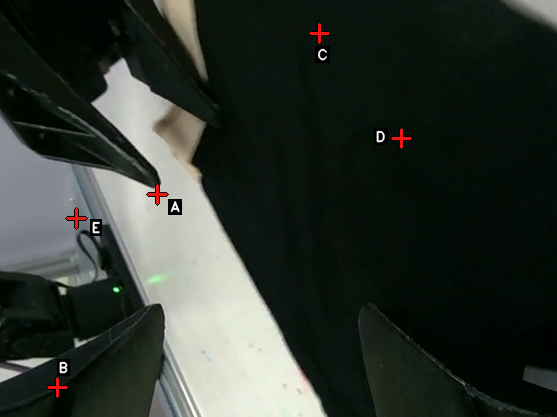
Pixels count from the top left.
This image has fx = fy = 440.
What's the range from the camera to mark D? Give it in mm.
147
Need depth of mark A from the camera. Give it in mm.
383
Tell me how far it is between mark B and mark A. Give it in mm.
321
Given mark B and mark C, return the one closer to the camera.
mark B
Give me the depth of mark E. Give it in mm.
763
